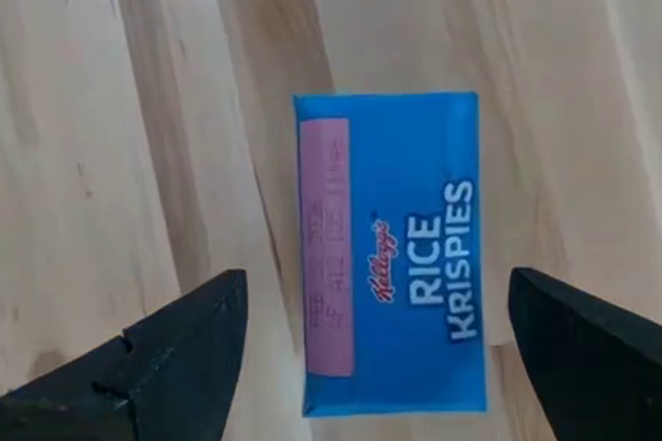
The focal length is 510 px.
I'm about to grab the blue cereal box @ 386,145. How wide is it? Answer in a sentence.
The blue cereal box @ 386,145 measures 3.8 cm across.
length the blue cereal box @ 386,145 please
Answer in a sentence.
The true length of the blue cereal box @ 386,145, not its pixel size, is 6.7 cm.
